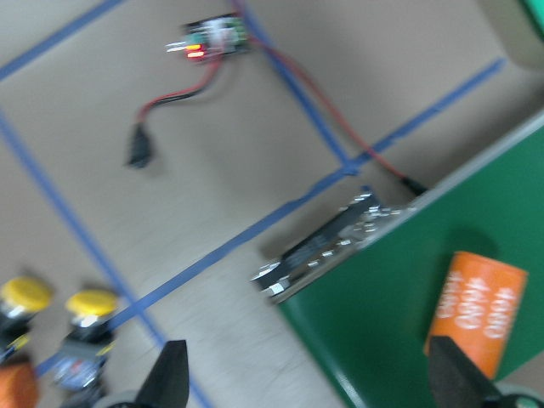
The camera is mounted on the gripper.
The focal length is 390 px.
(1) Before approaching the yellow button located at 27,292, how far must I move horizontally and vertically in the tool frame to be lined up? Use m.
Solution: The gripper should go 0.221 meters to the left and 0.035 meters down.
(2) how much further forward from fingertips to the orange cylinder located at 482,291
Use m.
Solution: 0.128 meters forward.
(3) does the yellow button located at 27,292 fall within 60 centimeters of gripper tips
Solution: yes
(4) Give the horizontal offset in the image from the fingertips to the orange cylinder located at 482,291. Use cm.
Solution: Around 13.9 centimeters to the right.
